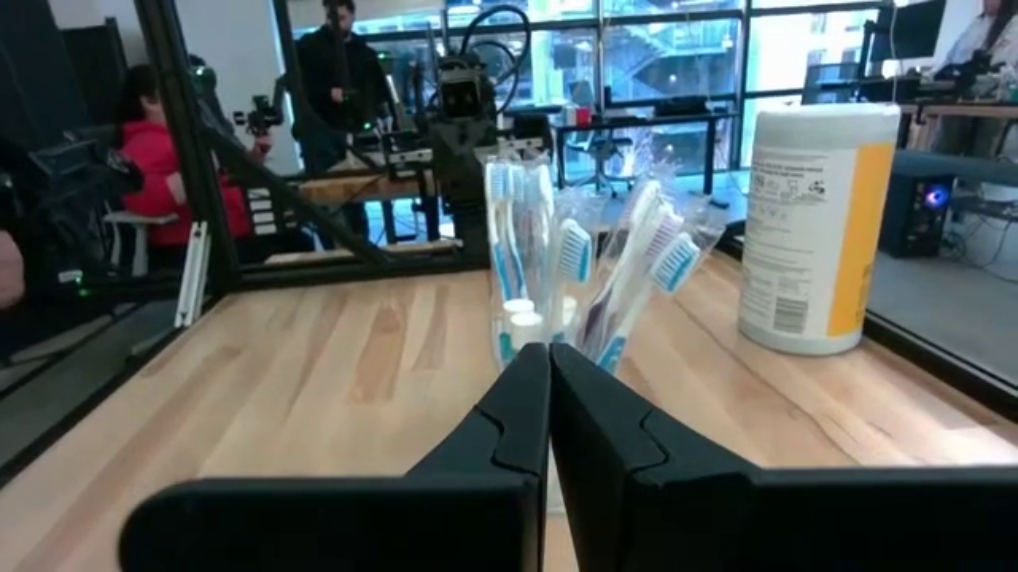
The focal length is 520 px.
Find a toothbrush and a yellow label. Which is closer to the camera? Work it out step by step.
Toothbrush: at (676, 259), depth: about 26.3 cm
Yellow label: at (875, 158), depth: about 40.2 cm
Depths: 26.3 < 40.2
Answer: toothbrush
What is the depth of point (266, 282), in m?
0.745
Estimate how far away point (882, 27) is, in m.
3.437
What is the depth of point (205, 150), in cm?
67.4
